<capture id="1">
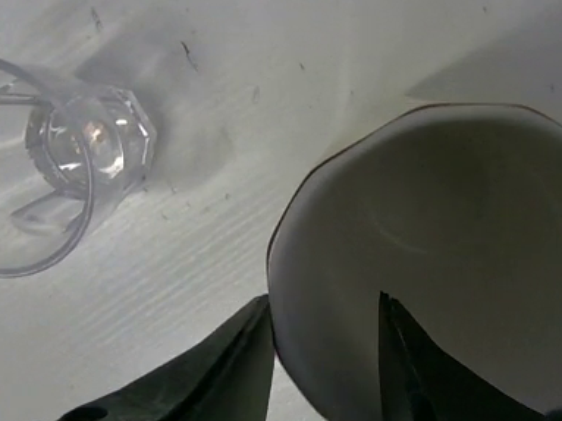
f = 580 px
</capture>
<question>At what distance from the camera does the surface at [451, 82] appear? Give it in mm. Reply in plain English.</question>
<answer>I'd say 215 mm.</answer>
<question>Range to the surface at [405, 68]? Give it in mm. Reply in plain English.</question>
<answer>That's 216 mm.</answer>
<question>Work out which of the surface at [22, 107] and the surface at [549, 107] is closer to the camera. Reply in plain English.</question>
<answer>The surface at [549, 107], I think.</answer>
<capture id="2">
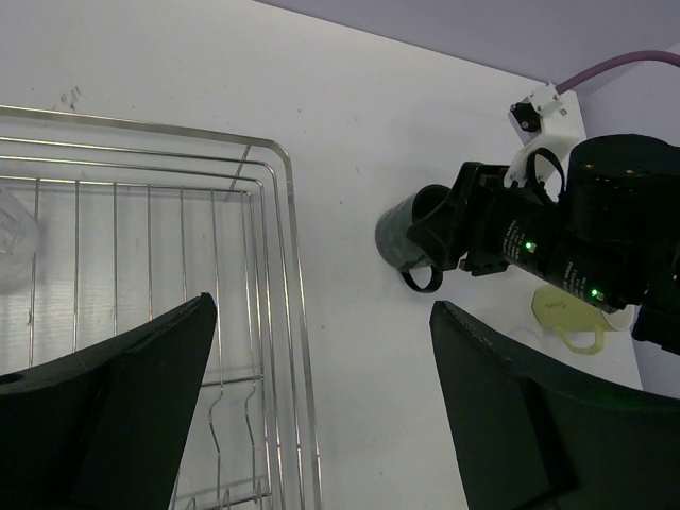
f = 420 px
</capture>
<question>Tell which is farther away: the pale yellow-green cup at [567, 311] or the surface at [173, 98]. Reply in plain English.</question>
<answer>The more distant is the pale yellow-green cup at [567, 311].</answer>
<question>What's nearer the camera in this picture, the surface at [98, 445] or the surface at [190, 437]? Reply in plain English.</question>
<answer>I'd say the surface at [98, 445].</answer>
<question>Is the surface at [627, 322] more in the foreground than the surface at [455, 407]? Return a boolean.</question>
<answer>false</answer>
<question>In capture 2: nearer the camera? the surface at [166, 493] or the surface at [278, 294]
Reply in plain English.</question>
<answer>Looks like the surface at [166, 493].</answer>
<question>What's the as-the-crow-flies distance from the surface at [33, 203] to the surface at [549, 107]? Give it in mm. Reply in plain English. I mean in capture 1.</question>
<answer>I get 213 mm.</answer>
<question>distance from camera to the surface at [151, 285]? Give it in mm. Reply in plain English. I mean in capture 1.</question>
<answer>I'd say 255 mm.</answer>
